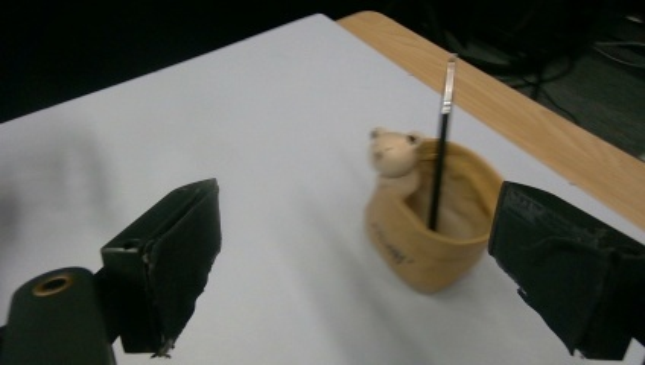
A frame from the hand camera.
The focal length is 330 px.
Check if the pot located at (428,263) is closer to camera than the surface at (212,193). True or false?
False.

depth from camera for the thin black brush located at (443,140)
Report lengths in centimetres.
17.8

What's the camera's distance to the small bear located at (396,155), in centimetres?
17.9

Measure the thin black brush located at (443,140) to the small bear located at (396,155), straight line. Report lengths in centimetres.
2.7

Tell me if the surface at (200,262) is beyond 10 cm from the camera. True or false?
False.

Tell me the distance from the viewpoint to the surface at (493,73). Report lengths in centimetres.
141.8

